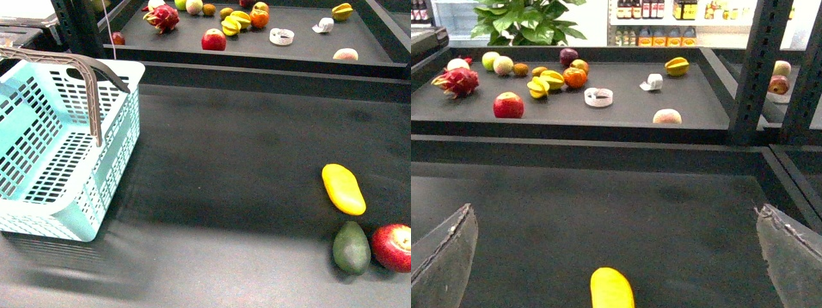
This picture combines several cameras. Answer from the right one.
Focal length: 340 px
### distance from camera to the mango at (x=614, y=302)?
Maybe 0.488 metres.

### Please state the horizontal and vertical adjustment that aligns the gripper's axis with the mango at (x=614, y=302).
Jog 0.038 metres to the right and 0.381 metres down.

